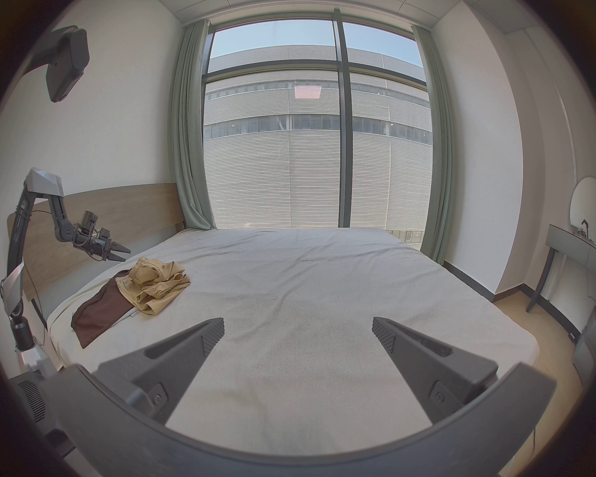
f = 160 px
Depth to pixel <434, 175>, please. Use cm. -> 120.3
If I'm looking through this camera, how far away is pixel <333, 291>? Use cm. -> 56.4
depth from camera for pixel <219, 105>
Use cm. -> 121.2
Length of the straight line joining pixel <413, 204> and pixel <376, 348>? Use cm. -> 159.8
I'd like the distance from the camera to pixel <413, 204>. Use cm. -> 141.2
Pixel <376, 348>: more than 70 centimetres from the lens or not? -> No
